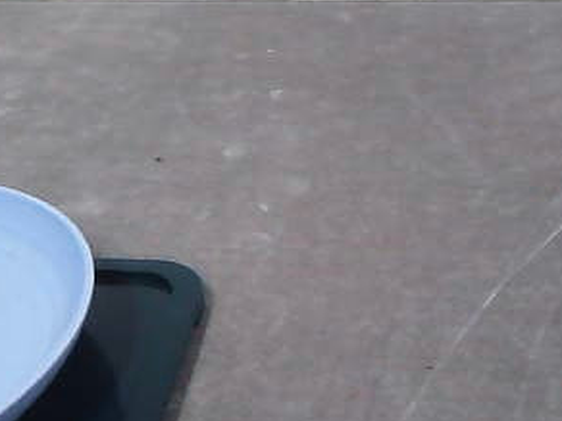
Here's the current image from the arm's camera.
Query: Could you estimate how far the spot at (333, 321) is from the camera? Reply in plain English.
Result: From the viewpoint of this photo, the spot at (333, 321) is 340 millimeters away.
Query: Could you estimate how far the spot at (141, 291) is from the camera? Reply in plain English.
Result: From the viewpoint of this photo, the spot at (141, 291) is 353 millimeters away.
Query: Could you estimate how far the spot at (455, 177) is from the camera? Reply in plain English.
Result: From the viewpoint of this photo, the spot at (455, 177) is 443 millimeters away.
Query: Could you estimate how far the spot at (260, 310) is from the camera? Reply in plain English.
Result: From the viewpoint of this photo, the spot at (260, 310) is 347 millimeters away.
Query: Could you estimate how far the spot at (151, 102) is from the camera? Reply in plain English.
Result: From the viewpoint of this photo, the spot at (151, 102) is 534 millimeters away.
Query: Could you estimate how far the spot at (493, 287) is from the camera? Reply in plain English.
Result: From the viewpoint of this photo, the spot at (493, 287) is 359 millimeters away.
